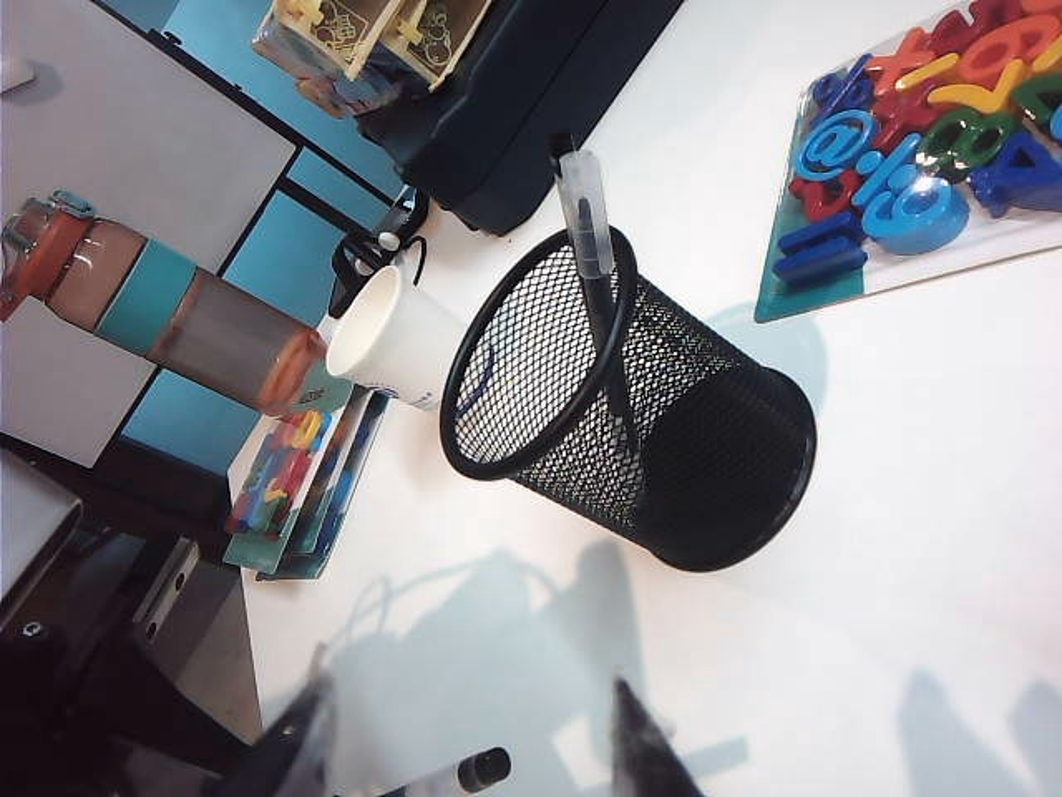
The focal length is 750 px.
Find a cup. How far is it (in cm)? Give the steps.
Location: (395, 341)
Edges: (378, 389), (416, 288)
Span in the image = sqrt((416 - 378)^2 + (389 - 288)^2) = 108 px
Actual span ≈ 6.0 cm
Distance = focal length * actual span / span in the image = 750 * 6.0 / 108 = 41.7 cm
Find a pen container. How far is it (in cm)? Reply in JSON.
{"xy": [657, 432], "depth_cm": 23.0}
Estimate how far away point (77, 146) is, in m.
2.107
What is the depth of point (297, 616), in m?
0.521
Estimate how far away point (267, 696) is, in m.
0.499
